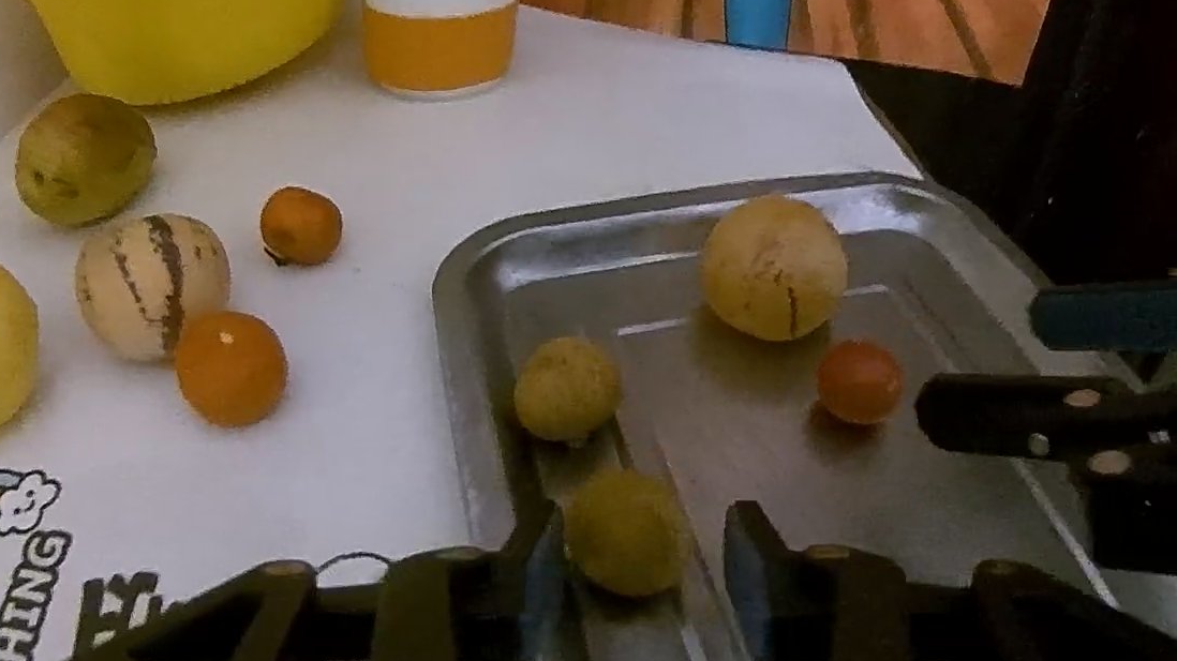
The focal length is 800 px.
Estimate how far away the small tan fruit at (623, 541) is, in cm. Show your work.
True span ≈ 3.0 cm
Endpoints: (621, 468), (625, 597)
Span in the image = √((625 − 621)² + (597 − 468)²) = 129 px
Depth = focal length × true span / span in the image = 800 × 3.0 / 129 = 18.6 cm
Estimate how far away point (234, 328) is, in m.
0.196
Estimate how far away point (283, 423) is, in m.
0.206
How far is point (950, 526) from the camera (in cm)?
20.0
